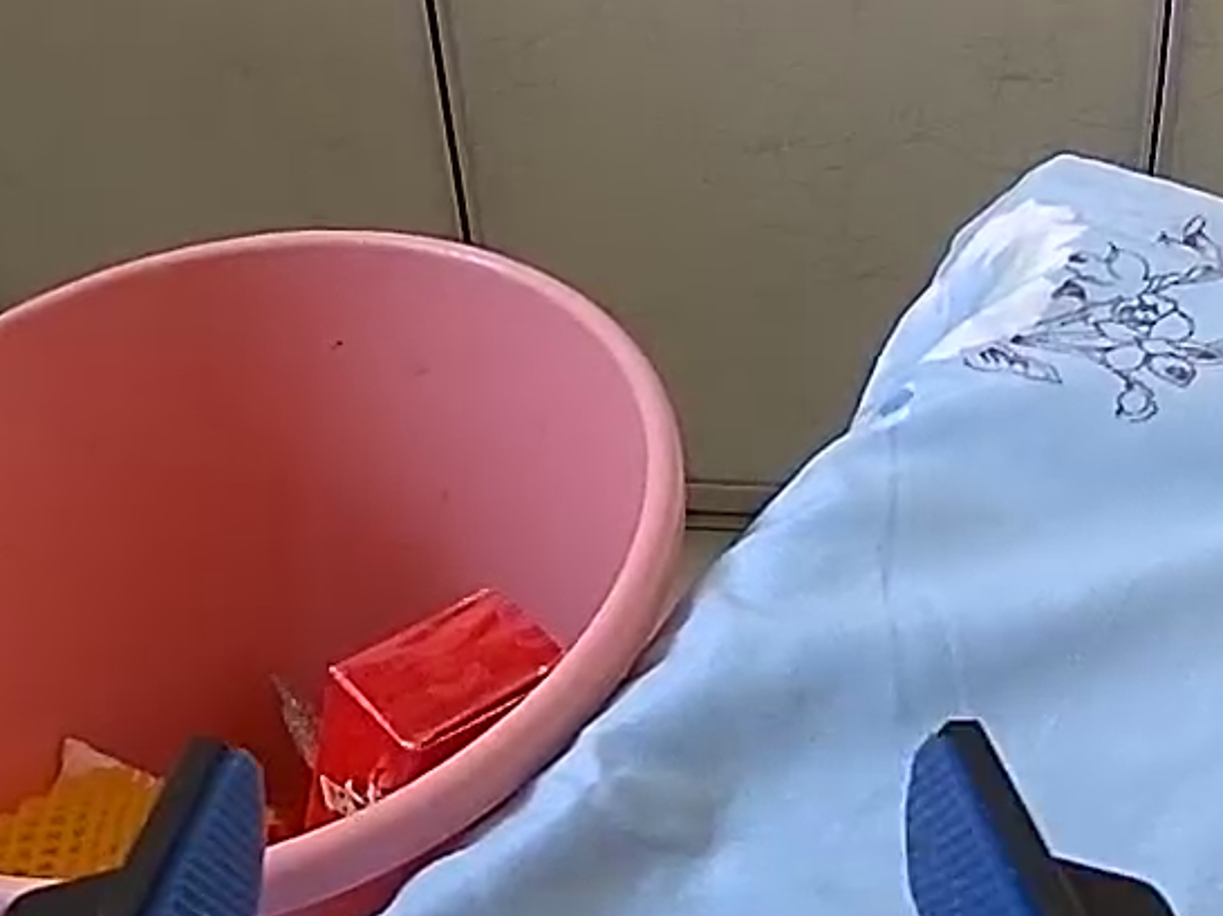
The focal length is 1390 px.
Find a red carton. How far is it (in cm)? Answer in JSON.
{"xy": [446, 677], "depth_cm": 24.3}
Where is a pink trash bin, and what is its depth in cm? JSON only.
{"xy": [187, 473], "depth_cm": 40.7}
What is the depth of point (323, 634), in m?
0.44
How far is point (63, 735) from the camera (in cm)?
40.3
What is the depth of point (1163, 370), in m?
0.30
